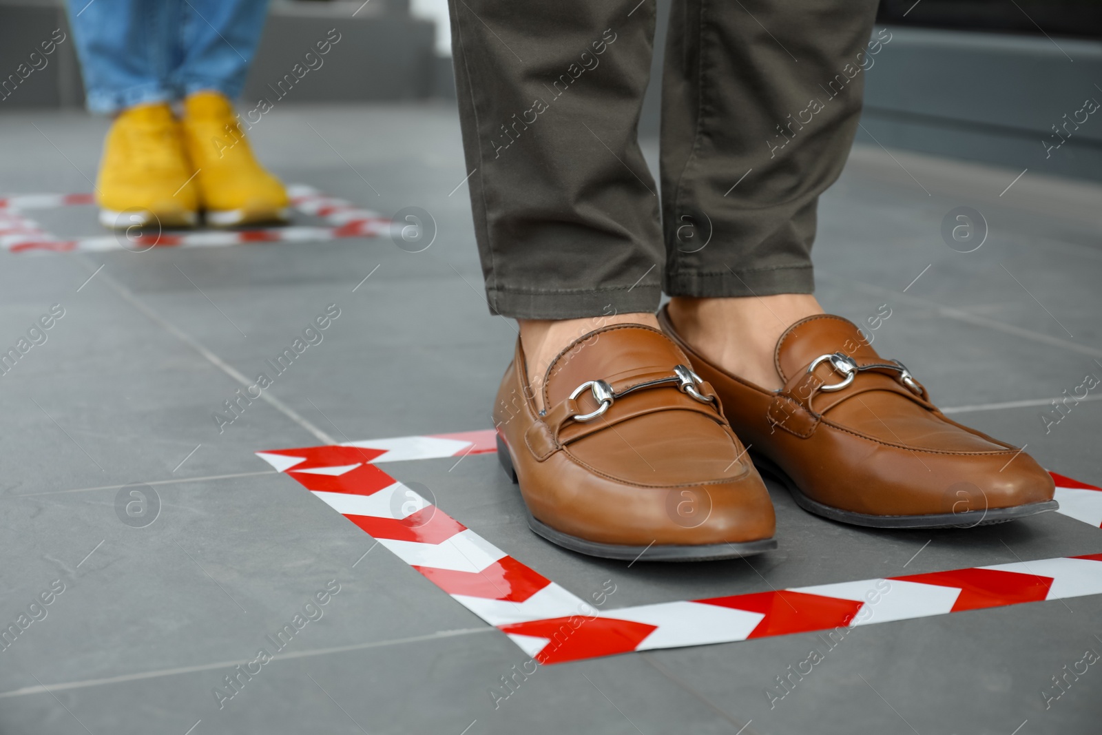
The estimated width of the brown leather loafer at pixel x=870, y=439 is ten centimetres.
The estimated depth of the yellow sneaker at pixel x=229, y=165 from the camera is one hundred ninety-nine centimetres.
